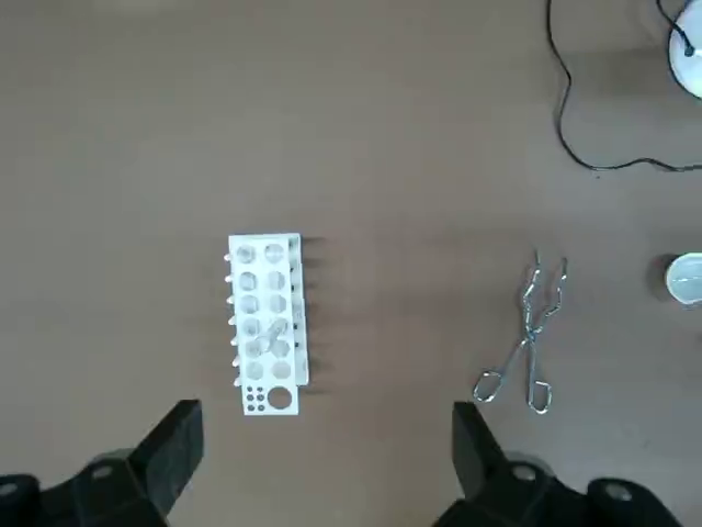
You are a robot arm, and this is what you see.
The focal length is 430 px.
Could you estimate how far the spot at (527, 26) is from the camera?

54.7 cm

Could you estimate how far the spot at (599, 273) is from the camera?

59.0 cm

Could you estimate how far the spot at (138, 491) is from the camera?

8.9 cm

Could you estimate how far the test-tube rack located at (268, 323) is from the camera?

52.0 cm

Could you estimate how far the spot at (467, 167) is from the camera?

57.6 cm

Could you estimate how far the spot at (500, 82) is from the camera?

55.8 cm

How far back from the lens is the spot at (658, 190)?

57.0 cm

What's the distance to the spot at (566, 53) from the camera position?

54.9 cm

